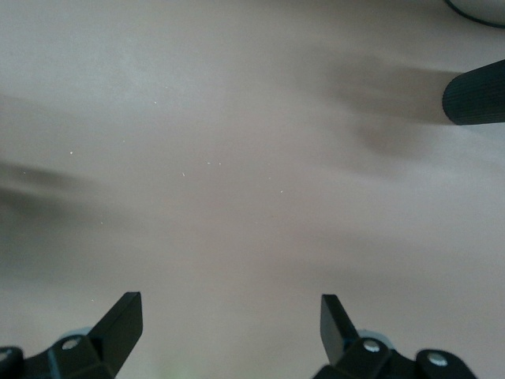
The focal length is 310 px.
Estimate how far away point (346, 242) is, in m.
0.612
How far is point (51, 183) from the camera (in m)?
0.591
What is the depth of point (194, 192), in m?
0.595
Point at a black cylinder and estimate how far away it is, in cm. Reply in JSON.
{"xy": [474, 96], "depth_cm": 46.1}
